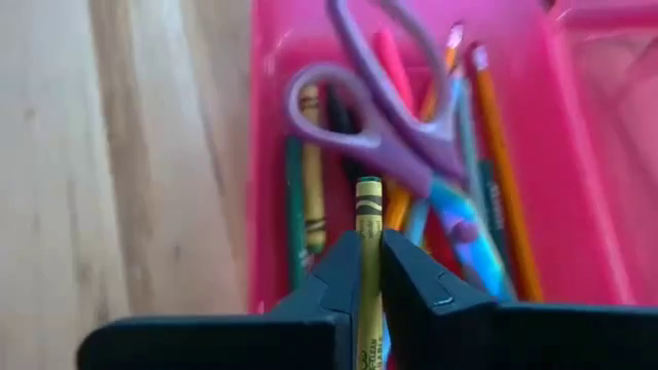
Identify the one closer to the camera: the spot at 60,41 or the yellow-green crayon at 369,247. yellow-green crayon at 369,247
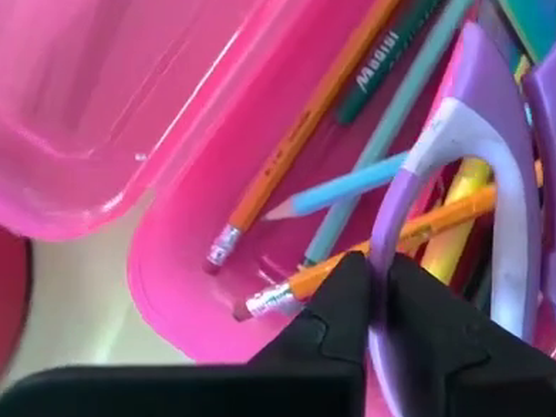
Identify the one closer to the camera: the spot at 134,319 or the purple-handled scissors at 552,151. purple-handled scissors at 552,151
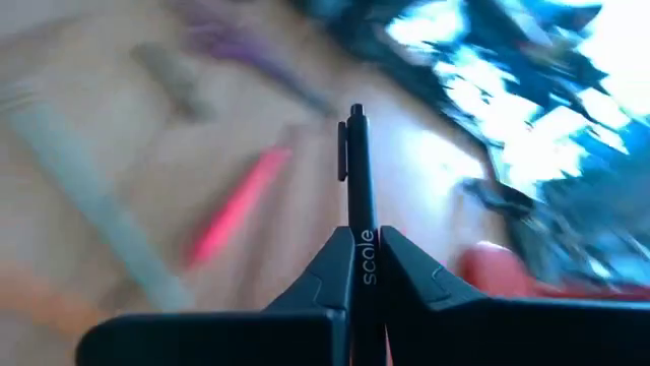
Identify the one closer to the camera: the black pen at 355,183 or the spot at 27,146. black pen at 355,183
